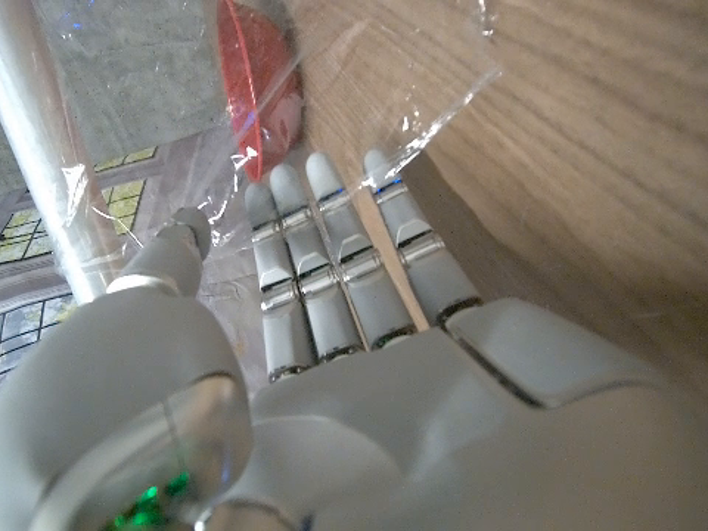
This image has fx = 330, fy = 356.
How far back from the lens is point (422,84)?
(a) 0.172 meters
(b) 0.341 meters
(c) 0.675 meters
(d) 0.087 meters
(a)
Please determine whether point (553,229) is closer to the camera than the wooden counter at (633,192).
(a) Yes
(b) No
(b)
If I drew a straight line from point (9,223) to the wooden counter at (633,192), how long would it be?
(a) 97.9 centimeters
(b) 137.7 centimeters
(a)
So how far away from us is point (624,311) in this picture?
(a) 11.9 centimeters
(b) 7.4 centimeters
(a)
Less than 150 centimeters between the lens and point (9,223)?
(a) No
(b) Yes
(b)
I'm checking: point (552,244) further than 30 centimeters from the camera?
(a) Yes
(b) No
(b)
